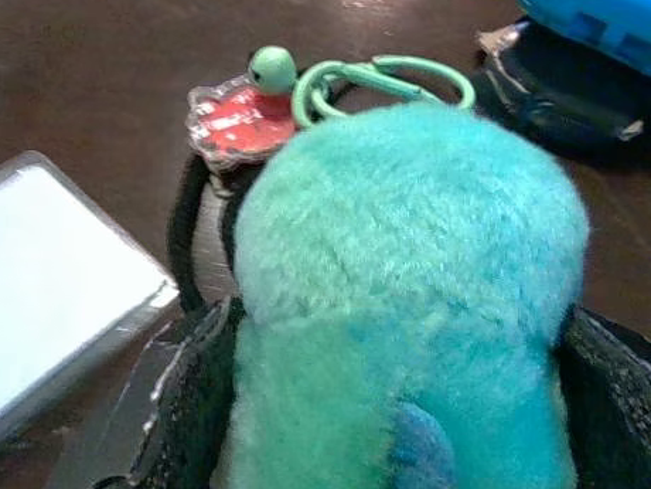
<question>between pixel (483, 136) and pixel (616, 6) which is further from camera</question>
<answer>pixel (616, 6)</answer>
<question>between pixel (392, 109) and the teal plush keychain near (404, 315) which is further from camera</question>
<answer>pixel (392, 109)</answer>
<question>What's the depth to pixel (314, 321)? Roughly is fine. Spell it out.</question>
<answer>eight centimetres</answer>
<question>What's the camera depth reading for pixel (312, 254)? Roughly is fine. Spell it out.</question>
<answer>eight centimetres</answer>
